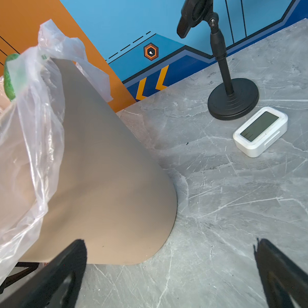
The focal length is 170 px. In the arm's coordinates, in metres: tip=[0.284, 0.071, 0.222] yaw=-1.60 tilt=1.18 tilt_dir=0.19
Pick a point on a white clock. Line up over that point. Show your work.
White clock: pixel (260, 130)
Spot straight below the gripper: (237, 273)
Offset right in the image ~ 0.091 m
Offset up in the image ~ 0.194 m
Image right, in the arm's axes = (cos(yaw), sin(yaw)) = (cos(-1.60), sin(-1.60)) = (-0.029, -1.000)
Image up, in the arm's axes = (-sin(yaw), cos(yaw)) = (1.000, -0.029)
Move = offset right * image right + offset up * image up = 0.091 * (-0.029, -1.000) + 0.194 * (1.000, -0.029) = (0.191, -0.097) m
Goal = tip + move = (0.284, 0.071) + (0.191, -0.097) = (0.475, -0.026) m
Length of the move = sqrt(0.191**2 + (-0.097)**2) = 0.214 m
Lined up to begin with (within 0.02 m)? 0.214 >= 0.02, so no
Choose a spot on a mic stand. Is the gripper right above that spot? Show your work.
Mic stand: pixel (231, 102)
Spot straight below the gripper: (237, 273)
Offset right in the image ~ 0.062 m (measured parallel to the ground, though from here the point appears left of the landing spot)
Offset up in the image ~ 0.296 m
Image right, in the arm's axes = (cos(yaw), sin(yaw)) = (cos(-1.60), sin(-1.60)) = (-0.029, -1.000)
Image up, in the arm's axes = (-sin(yaw), cos(yaw)) = (1.000, -0.029)
Move = offset right * image right + offset up * image up = 0.062 * (-0.029, -1.000) + 0.296 * (1.000, -0.029) = (0.294, -0.071) m
Goal = tip + move = (0.284, 0.071) + (0.294, -0.071) = (0.578, 0.000) m
Length of the move = sqrt(0.294**2 + (-0.071)**2) = 0.302 m
Lined up (within 0.02 m)? 0.302 >= 0.02, so no
